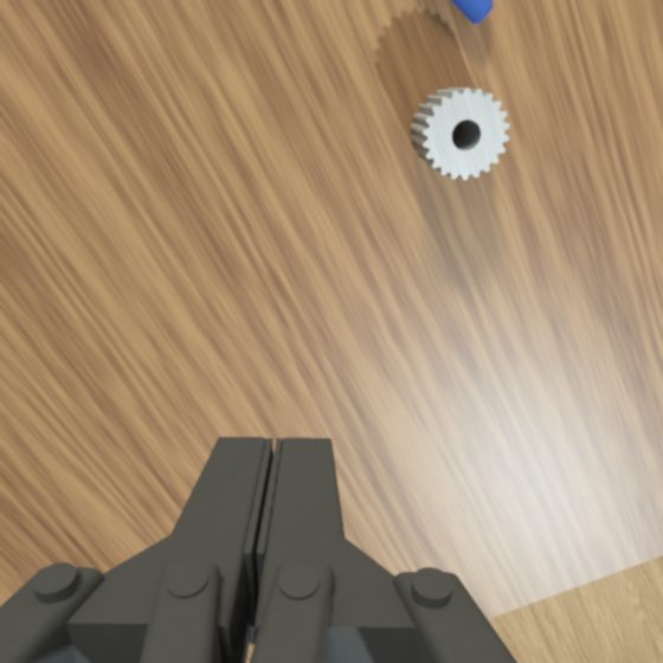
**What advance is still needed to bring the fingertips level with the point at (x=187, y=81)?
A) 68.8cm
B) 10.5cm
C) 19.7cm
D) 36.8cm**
B) 10.5cm

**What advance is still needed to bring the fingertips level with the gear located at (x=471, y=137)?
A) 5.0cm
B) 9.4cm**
B) 9.4cm

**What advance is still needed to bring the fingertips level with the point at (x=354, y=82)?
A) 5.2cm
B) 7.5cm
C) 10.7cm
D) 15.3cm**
C) 10.7cm

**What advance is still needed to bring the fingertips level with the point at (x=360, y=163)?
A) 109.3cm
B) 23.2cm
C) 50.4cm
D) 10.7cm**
D) 10.7cm

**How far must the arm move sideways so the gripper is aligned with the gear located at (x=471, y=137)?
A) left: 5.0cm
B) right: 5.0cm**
B) right: 5.0cm

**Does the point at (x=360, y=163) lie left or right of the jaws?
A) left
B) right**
B) right

